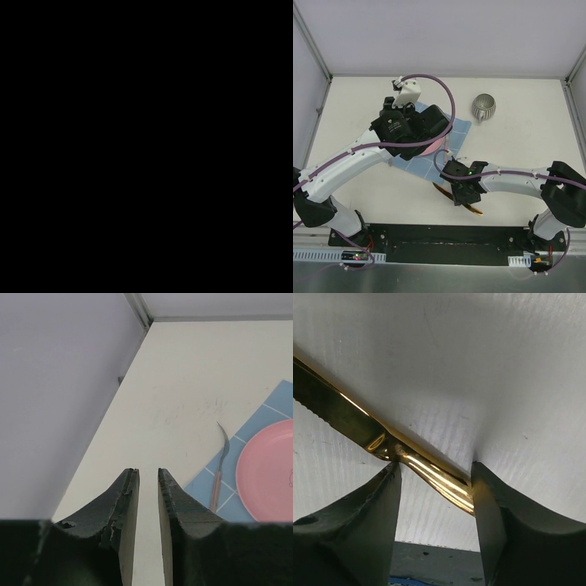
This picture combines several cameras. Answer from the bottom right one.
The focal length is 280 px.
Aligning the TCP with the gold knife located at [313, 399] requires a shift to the left.
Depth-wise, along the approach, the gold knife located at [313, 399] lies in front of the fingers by 10 mm.
